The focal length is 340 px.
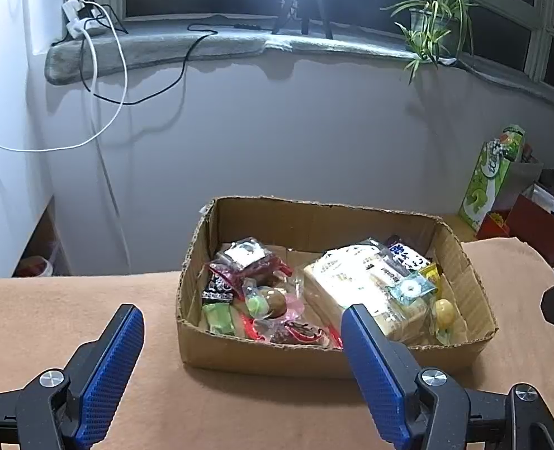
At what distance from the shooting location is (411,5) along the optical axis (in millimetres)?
663

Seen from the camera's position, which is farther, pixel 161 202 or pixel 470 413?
pixel 161 202

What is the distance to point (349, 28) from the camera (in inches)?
49.94

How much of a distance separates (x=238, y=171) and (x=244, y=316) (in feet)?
1.654

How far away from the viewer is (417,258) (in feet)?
1.078

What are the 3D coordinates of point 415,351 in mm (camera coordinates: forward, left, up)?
(218, -99, -89)

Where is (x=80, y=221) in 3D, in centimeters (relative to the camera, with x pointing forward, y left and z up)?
(71.2, 45.7, 0.8)

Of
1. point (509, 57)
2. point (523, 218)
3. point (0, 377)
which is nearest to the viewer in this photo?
point (0, 377)

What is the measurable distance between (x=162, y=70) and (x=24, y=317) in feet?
1.629

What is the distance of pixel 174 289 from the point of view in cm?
32.2

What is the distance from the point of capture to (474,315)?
10.65 inches

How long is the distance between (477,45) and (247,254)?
1873mm

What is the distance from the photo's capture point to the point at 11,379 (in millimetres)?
205

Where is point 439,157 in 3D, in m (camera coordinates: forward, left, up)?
(0.834, -0.437, 0.176)

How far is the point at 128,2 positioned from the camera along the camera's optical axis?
1.061 m

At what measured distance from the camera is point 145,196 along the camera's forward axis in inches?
28.21

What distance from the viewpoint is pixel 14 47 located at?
0.416 metres

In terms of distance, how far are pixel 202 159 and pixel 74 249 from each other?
406mm

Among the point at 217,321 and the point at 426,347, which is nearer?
the point at 426,347

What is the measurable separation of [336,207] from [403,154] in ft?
1.753

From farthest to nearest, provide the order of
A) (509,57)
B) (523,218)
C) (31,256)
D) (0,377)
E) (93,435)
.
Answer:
(509,57), (523,218), (31,256), (0,377), (93,435)

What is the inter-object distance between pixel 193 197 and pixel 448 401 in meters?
0.720

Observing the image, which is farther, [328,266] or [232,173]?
[232,173]
